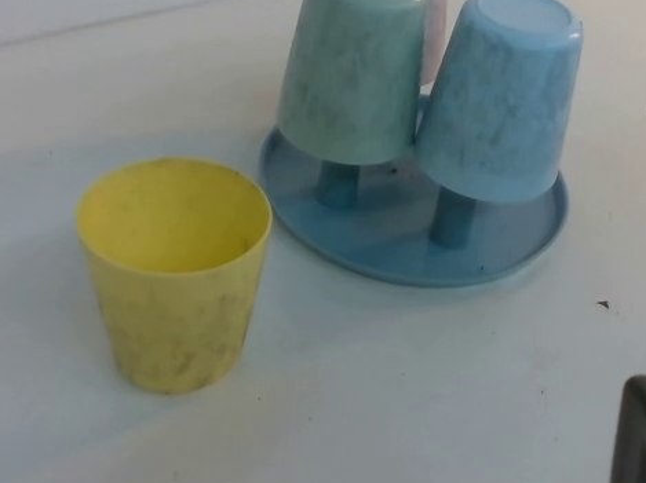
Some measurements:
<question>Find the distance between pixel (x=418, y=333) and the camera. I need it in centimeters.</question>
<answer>About 41.8 centimeters.</answer>
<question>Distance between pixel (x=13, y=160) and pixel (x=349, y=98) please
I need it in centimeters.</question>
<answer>approx 21.2 centimeters</answer>
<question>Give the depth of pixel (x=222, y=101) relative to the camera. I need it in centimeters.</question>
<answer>I'd say 56.6 centimeters.</answer>
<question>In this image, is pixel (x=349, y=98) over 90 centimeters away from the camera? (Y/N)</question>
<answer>N</answer>
